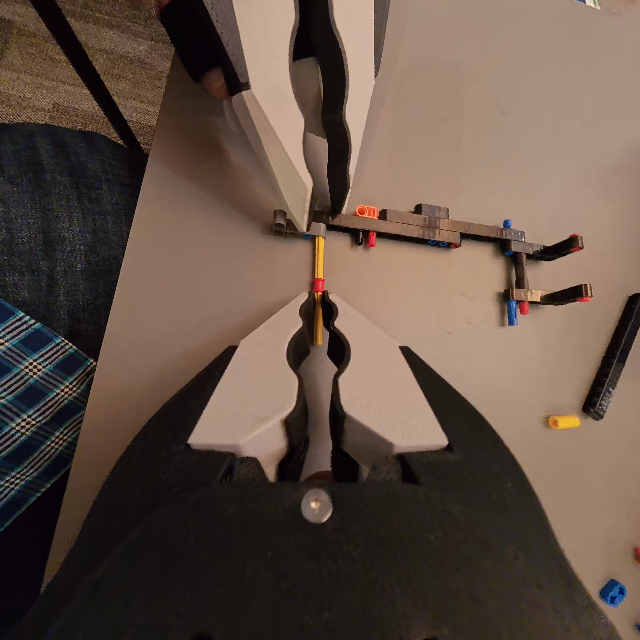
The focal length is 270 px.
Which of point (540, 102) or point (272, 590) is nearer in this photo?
point (272, 590)

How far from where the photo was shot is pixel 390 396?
7.6 centimetres

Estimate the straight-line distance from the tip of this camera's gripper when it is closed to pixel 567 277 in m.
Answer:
0.183

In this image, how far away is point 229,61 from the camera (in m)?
0.094

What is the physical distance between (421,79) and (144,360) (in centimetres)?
26.2

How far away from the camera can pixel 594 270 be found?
19.8 centimetres

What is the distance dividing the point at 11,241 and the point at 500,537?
22.7cm

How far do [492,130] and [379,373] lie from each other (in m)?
0.227

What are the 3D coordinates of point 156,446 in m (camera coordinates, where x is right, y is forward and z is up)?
(-0.038, 0.063, -0.030)

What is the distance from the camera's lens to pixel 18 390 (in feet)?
0.446

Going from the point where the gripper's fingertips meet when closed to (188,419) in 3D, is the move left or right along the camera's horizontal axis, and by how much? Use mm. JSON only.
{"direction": "left", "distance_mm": 34}

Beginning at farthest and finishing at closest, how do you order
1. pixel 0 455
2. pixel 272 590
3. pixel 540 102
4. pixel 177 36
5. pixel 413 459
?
pixel 540 102 → pixel 0 455 → pixel 177 36 → pixel 413 459 → pixel 272 590

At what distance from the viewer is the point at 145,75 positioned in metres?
0.891

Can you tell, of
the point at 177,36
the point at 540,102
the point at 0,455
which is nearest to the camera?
the point at 177,36

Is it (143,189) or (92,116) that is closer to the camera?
(143,189)

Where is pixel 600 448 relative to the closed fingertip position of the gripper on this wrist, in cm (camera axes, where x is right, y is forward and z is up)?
(18.3, 2.3, -9.9)

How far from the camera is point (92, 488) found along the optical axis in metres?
0.121

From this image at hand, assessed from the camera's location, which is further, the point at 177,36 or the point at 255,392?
the point at 177,36

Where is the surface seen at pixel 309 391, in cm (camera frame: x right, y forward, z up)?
(-0.6, 14.7, -3.9)

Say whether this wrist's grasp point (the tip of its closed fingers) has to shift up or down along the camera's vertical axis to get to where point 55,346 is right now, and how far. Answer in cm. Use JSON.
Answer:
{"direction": "down", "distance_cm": 2.9}

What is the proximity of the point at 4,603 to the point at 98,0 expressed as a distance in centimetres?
154.8

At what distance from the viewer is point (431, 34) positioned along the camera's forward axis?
0.673ft

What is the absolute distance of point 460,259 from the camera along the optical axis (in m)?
0.179

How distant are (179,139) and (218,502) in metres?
0.186

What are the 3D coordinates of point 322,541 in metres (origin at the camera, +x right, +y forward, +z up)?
(0.000, 0.045, -0.037)

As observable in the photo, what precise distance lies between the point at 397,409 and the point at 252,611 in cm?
4.9

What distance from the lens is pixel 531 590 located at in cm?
4.0
